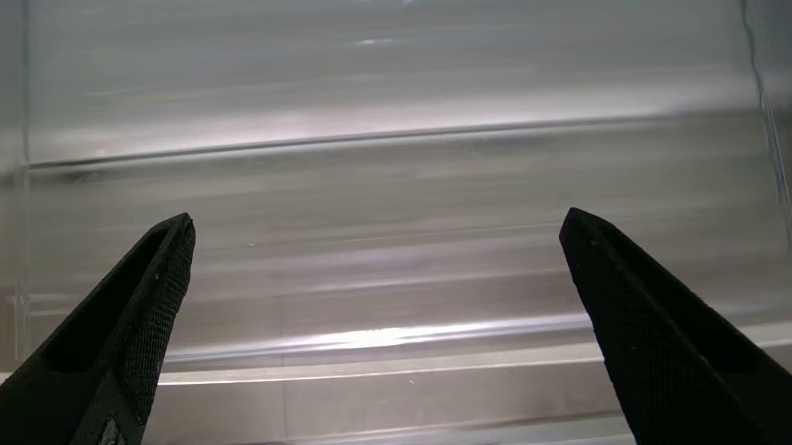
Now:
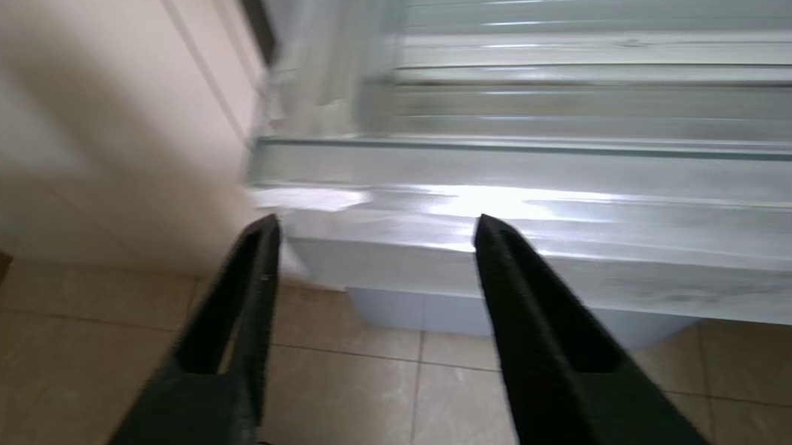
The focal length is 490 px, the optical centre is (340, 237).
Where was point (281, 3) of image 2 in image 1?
out of view
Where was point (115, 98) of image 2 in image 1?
out of view
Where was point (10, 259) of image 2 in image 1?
out of view
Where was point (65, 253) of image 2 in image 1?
out of view
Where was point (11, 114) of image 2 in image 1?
out of view
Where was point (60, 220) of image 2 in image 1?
out of view
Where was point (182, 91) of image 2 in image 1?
out of view
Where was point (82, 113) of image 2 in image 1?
out of view
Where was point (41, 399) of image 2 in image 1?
out of view
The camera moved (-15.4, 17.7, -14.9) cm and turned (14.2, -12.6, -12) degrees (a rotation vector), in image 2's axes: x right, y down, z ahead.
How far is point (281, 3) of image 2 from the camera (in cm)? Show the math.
Same point in image 1: out of view, so can't triangulate
Depth by eye ≈ 41.9 cm
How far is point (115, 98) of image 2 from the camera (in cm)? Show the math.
Same point in image 1: out of view, so can't triangulate
Depth by eye ≈ 61.0 cm
